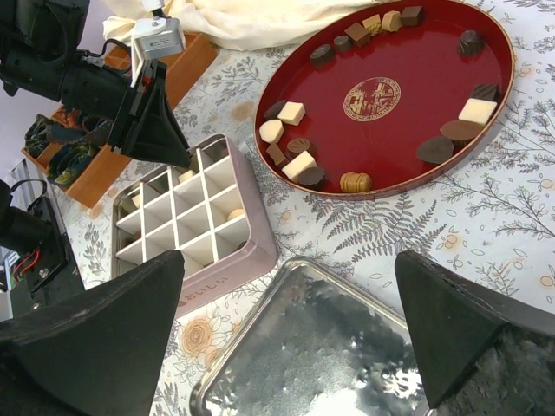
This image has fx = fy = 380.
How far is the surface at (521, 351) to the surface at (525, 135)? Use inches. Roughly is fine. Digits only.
14

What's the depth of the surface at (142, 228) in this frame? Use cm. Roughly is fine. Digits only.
45

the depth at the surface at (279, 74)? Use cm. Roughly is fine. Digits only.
53

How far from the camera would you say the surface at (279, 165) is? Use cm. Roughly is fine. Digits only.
44

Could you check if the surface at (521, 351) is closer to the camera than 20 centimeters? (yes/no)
Yes

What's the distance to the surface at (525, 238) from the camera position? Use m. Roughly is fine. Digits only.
0.30

